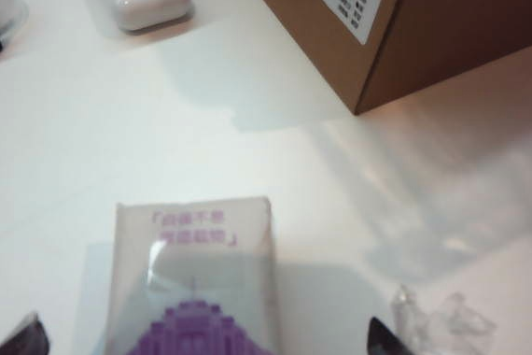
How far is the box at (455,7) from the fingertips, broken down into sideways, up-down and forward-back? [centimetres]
Right by 9.2 centimetres, then up by 5.2 centimetres, then forward by 11.7 centimetres
